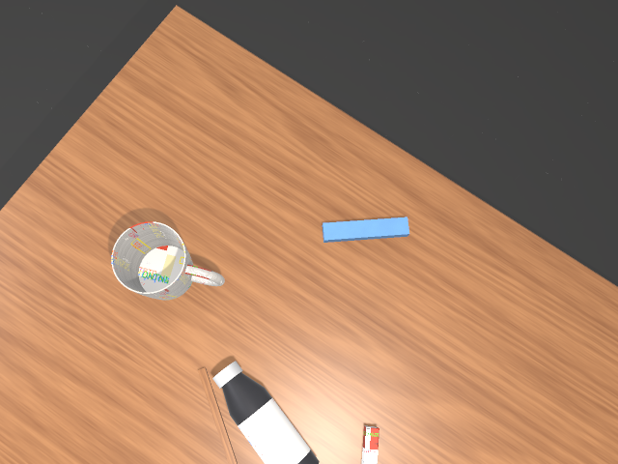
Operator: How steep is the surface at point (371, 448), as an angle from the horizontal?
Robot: 1 degree.
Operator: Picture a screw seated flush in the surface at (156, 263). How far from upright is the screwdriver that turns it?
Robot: 0 degrees.
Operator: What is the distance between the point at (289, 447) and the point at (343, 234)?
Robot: 9.3 inches.
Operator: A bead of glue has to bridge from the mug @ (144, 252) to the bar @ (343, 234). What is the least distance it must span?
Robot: 4.9 inches.
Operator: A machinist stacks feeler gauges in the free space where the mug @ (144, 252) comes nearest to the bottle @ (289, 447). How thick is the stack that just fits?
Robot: 3.2 inches.
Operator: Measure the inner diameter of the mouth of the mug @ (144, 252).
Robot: 2.7 inches.
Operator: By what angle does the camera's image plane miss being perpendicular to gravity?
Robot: 14 degrees.
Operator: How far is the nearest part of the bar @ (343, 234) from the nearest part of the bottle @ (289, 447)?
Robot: 6.5 inches.
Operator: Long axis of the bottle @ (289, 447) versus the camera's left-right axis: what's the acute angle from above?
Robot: 52 degrees.
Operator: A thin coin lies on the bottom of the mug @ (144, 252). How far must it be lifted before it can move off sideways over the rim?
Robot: 3.4 inches.
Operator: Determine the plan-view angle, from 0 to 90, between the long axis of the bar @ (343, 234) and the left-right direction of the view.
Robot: 5 degrees.
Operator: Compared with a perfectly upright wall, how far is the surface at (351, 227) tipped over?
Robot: 90 degrees.
